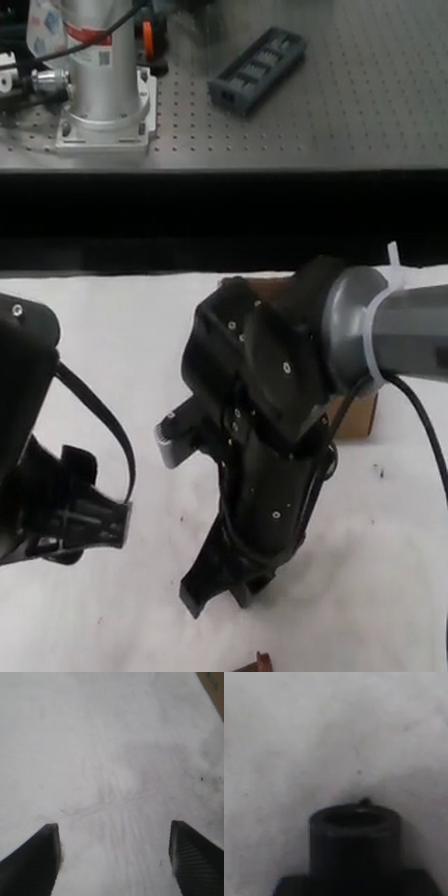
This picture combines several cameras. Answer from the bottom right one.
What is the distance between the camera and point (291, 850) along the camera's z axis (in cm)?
11.2

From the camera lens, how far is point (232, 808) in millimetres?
109

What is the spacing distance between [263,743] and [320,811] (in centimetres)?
1.7

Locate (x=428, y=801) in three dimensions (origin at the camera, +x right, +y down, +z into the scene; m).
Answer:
(0.018, 0.003, 0.109)

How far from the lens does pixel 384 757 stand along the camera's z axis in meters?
0.11

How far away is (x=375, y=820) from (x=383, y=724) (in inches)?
0.72

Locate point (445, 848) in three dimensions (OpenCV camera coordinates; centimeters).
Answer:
(2.2, 1.3, 11.2)

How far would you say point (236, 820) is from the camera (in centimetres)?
11.0

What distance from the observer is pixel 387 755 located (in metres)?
0.11

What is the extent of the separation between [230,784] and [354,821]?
0.03 meters

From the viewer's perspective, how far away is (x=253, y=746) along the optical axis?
0.10 m

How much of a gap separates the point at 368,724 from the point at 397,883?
3.0 centimetres

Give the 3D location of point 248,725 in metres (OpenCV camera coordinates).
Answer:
(-0.016, -0.011, 0.104)

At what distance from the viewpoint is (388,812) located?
0.11 meters

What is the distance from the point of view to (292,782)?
0.11 meters

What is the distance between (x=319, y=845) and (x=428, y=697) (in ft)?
0.11

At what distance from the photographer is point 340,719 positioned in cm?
10.3
